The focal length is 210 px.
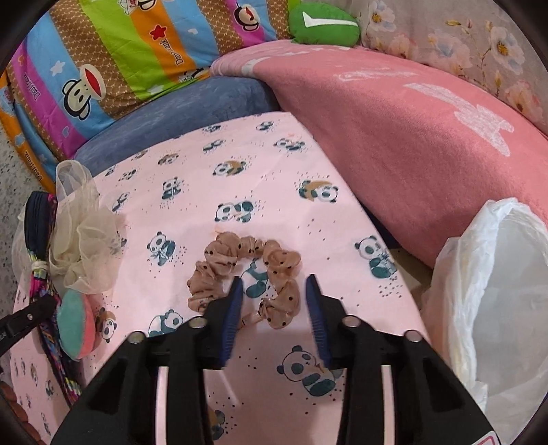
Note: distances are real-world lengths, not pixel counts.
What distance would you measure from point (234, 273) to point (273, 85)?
0.520 m

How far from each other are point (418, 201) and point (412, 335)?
10.96 inches

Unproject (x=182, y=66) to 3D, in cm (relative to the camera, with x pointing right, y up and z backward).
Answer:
(-37.8, 66.5, -60.5)

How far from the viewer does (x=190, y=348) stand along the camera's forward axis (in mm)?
61

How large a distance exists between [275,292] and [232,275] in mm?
33

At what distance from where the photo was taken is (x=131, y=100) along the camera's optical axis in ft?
1.885

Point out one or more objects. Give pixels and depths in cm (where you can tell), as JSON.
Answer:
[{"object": "scrunchie", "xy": [247, 270], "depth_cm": 14.6}, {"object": "blanket", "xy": [411, 137], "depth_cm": 23.0}, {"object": "bag", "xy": [497, 291]}, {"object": "pillow", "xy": [103, 62]}]

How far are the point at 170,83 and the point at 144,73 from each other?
13.8 cm

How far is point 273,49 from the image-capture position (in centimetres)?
61.8

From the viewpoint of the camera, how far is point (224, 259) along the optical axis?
135 mm

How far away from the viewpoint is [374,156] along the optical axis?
1.036 ft

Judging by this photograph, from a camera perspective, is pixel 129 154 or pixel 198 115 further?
pixel 198 115

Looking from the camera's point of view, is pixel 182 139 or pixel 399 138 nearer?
pixel 399 138

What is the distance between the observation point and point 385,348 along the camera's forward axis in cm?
6.5

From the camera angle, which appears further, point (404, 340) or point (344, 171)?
point (344, 171)

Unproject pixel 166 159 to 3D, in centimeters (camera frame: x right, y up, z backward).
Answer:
(-15.6, 10.2, -26.5)

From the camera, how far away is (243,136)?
0.874ft

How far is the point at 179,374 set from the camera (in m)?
0.049
